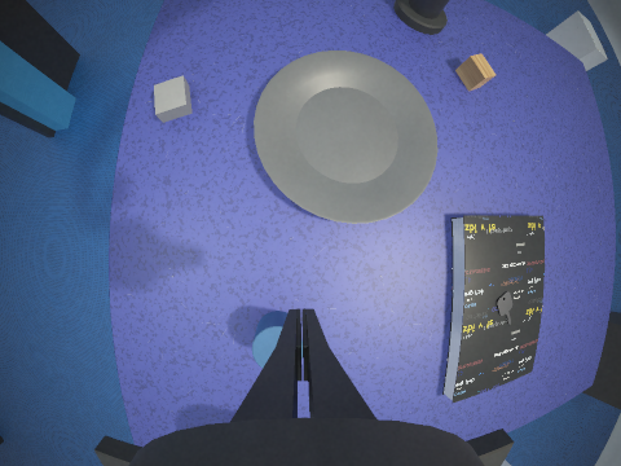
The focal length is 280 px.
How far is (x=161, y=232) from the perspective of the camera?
28.8 cm

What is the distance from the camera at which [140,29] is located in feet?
3.302

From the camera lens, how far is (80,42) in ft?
3.150

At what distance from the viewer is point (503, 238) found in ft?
1.003

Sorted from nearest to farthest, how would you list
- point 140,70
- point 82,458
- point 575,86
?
point 140,70 < point 575,86 < point 82,458

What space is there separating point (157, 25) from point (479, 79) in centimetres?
47.9

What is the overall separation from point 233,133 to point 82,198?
1157 millimetres

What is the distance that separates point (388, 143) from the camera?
316 mm

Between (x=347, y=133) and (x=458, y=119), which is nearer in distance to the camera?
(x=347, y=133)

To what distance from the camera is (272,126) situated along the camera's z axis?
0.955 ft

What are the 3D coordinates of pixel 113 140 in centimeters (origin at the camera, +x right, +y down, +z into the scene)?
(-88.3, -41.8, 98.8)

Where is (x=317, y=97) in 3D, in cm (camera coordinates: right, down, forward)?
(0.9, -16.2, 30.8)

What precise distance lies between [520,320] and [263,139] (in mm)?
418

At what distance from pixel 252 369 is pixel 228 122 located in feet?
0.955

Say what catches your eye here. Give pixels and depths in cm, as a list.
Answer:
- block (172, 99): 26.9 cm
- cylinder (268, 335): 24.1 cm
- key (505, 306): 30.0 cm
- plate (346, 136): 31.0 cm
- book (475, 294): 29.9 cm

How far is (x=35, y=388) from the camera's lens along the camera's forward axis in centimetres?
87.1

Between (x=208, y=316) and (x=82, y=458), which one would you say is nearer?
(x=208, y=316)

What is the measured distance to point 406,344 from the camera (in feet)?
1.035
